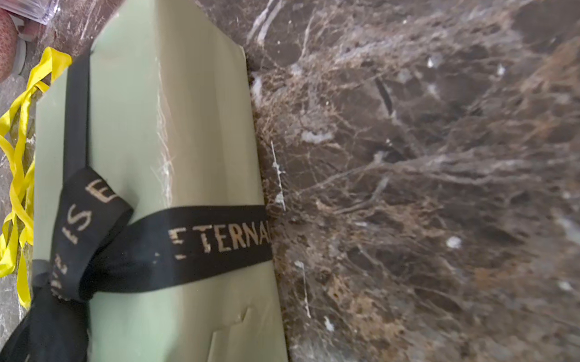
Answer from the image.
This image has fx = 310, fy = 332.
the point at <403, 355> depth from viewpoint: 0.12 metres
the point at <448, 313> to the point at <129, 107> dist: 0.14 metres
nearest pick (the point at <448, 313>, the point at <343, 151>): the point at <448, 313>
